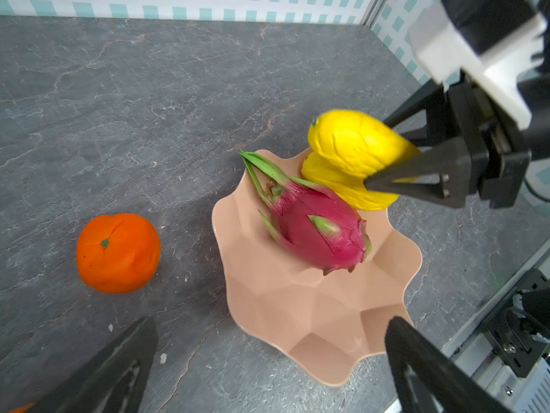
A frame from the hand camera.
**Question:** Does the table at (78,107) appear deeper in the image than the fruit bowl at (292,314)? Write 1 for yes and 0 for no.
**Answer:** 1

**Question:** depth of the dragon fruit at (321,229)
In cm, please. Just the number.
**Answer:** 24.6

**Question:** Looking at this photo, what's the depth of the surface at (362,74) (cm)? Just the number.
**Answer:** 58.7

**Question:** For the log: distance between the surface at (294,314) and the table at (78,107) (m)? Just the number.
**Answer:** 0.399

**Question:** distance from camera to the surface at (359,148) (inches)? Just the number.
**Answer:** 7.8

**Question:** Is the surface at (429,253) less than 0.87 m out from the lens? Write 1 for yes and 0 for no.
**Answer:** 1

